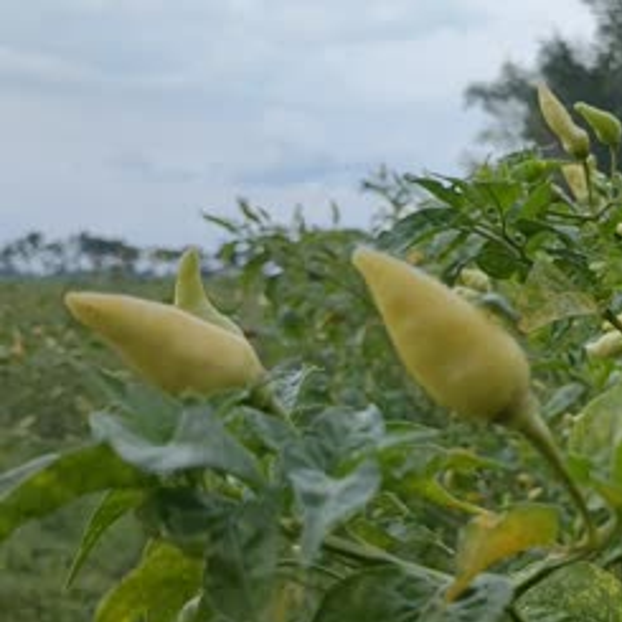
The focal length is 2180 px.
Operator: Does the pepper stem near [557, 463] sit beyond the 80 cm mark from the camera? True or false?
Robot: false
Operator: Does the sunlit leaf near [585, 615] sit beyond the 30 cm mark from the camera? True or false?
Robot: true
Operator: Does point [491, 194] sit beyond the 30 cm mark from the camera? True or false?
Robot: true
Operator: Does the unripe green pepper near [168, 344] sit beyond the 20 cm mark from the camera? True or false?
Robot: true
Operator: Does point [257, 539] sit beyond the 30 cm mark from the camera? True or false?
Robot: true
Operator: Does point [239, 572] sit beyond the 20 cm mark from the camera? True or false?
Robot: true
